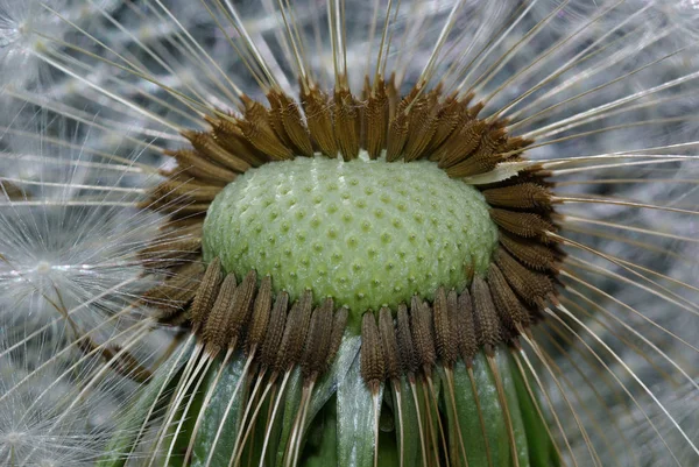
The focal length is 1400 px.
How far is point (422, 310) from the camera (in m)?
0.06
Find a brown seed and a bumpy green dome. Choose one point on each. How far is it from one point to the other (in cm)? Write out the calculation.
Brown seed: pixel (444, 328), depth ≈ 5.7 cm
Bumpy green dome: pixel (351, 228), depth ≈ 5.6 cm
Gap across the image ≈ 0.6 cm
Depth gap = 5.7 - 5.6 = 0.1 cm
Distance = sqrt(gap across the image^2 + depth gap^2) = sqrt(0.6^2 + 0.1^2) = 0.6 cm
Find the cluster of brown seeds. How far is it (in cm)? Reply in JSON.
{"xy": [345, 139], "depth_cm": 5.9}
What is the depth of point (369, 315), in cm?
5.6
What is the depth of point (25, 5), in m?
0.07
